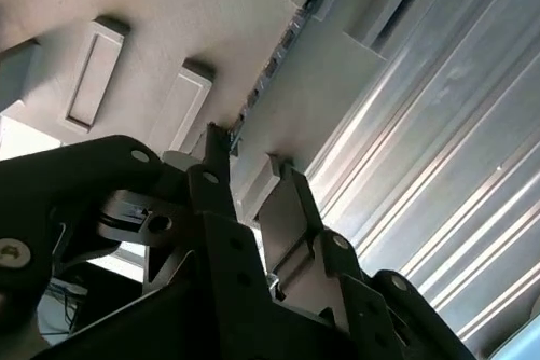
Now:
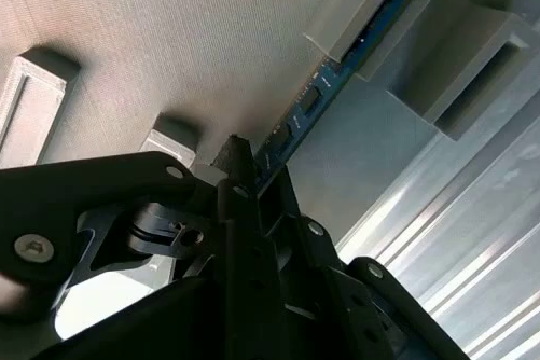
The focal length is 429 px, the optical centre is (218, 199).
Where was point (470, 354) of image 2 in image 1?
[433, 245]
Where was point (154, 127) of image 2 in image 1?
[182, 67]
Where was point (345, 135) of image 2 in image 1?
[316, 66]
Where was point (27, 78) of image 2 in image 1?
[97, 35]
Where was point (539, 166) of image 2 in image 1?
[464, 84]
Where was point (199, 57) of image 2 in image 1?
[211, 16]
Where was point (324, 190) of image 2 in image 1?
[305, 109]
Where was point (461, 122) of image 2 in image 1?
[389, 46]
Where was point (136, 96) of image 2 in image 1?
[168, 46]
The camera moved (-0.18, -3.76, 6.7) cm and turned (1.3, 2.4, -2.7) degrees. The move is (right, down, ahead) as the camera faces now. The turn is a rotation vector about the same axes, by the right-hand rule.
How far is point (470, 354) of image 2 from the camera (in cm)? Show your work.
Match in image 1: (433, 245)
Lens distortion: small
Without the rotation = (433, 245) rotated by (-1.3, -2.4, 2.7) degrees = (409, 263)
Disparity in y = 263 - 354 = -91 px
Pixels from centre = 263 - 199 = 64 px
Depth = (focal length * move down - pixels from centre * move ahead) / disparity = (429 * (-3.76) - 64 * 6.7) / (-91) = (-1613.04 - 428.8) / (-91) = -2041.84 / (-91) = 22.4 cm
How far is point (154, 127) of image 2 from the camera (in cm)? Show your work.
Match in image 1: (182, 67)
Lens distortion: small
Without the rotation = (182, 67) rotated by (-1.3, -2.4, 2.7) degrees = (170, 75)
Disparity in y = 75 - 127 = -52 px
Pixels from centre = 75 - 199 = -124 px
Depth = (focal length * move down - pixels from centre * move ahead) / disparity = (429 * (-3.76) - (-124) * 6.7) / (-52) = (-1613.04 - (-830.8)) / (-52) = -782.24 / (-52) = 15.0 cm
